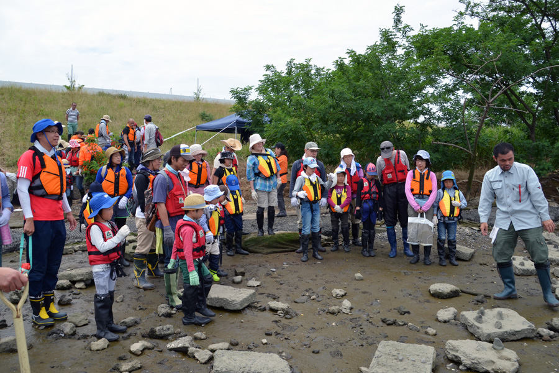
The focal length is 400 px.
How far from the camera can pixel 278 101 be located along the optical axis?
14125 mm

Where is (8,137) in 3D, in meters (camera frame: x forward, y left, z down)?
(20.28, 13.70, -2.49)

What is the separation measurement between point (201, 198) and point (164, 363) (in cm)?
186

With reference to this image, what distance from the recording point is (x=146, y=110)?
2838 centimetres

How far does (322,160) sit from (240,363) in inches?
363

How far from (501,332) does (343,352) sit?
1.76 m

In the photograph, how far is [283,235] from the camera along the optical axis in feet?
27.2

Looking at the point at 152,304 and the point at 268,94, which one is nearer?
the point at 152,304

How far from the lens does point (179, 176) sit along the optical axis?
5.69 meters

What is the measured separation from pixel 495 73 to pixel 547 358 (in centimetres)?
998

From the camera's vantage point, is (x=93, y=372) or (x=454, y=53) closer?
(x=93, y=372)

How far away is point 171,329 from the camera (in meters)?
4.57

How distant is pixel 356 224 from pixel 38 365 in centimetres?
605

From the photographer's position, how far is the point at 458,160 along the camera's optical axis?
11.5 meters

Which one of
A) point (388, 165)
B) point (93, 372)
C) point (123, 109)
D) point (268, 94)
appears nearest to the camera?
point (93, 372)

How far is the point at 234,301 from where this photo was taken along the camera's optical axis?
5238 millimetres

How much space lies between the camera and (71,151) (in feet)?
42.4

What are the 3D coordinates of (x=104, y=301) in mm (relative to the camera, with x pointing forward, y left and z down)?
(4461, 1950, 1280)

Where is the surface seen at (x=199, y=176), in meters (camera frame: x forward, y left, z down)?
(7.34, 1.46, -0.18)

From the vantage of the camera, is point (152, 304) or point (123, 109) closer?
point (152, 304)

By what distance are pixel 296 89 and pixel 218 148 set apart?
744 cm

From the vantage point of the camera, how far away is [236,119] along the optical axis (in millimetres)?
17453

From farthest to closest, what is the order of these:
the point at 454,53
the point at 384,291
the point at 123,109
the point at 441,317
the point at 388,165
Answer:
the point at 123,109 → the point at 454,53 → the point at 388,165 → the point at 384,291 → the point at 441,317
